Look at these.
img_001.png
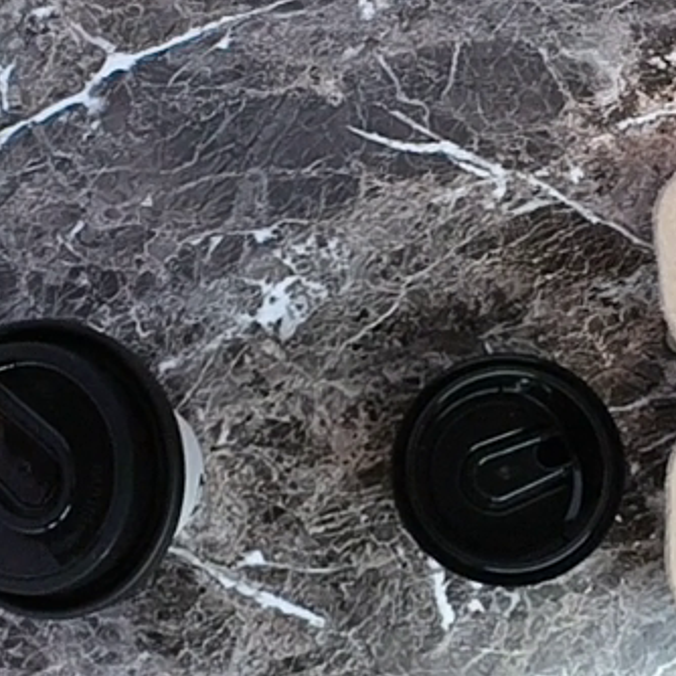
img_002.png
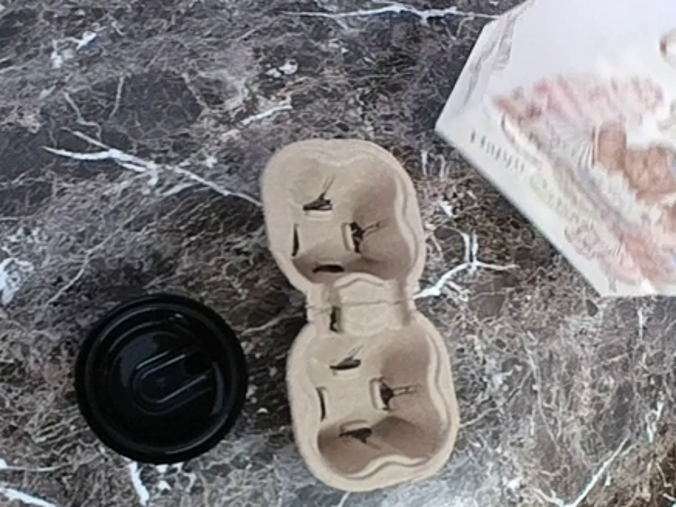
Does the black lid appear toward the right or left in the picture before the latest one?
right

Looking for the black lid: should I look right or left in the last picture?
left

